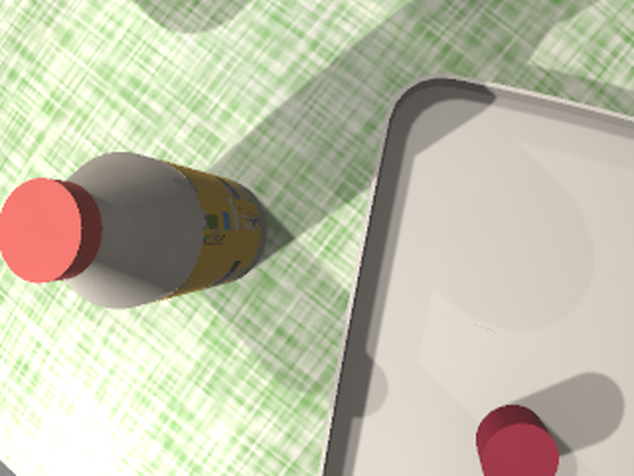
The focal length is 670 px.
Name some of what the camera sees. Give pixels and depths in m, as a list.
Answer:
- tray (546, 318): 0.324 m
- cylinder (516, 451): 0.291 m
- bottle (133, 230): 0.209 m

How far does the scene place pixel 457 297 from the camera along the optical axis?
33.1 centimetres

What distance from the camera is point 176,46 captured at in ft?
1.176

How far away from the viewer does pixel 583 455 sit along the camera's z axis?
32.0 cm

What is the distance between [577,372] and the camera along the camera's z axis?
0.321 metres

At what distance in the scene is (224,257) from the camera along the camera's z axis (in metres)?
0.282

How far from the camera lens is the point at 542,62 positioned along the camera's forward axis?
1.074ft

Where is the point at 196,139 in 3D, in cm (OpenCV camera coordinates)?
(-6.6, -5.4, 35.6)

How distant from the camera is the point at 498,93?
1.054 feet

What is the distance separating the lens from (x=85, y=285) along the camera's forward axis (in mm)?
212
